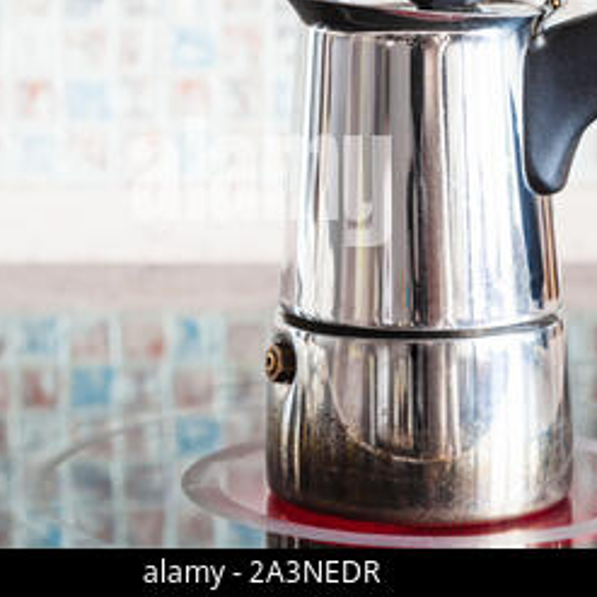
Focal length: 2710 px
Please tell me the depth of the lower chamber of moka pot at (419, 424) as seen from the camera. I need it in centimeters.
86.1
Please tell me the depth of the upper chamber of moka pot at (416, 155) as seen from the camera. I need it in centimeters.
86.2
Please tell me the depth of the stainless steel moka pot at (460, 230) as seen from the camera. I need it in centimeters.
86.3
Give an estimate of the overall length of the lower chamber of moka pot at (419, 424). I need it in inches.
3.8
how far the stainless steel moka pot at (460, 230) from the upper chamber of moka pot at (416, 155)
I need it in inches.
1.1
